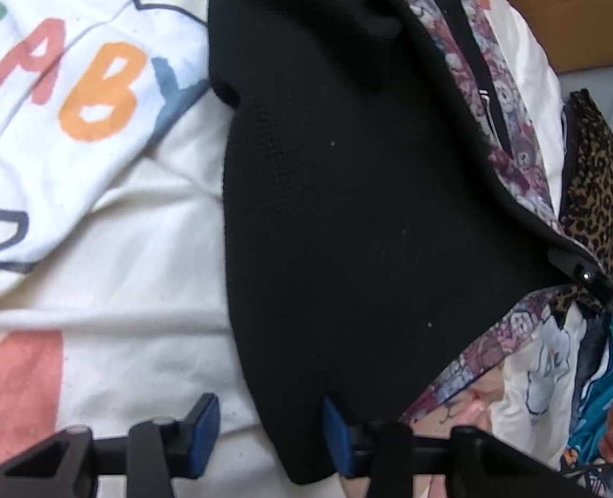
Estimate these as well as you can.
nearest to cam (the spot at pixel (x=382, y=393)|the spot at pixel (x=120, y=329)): spot at pixel (x=120, y=329)
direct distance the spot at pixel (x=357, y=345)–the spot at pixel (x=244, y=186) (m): 0.088
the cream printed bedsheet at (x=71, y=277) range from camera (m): 0.122
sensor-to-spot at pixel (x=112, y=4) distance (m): 0.135
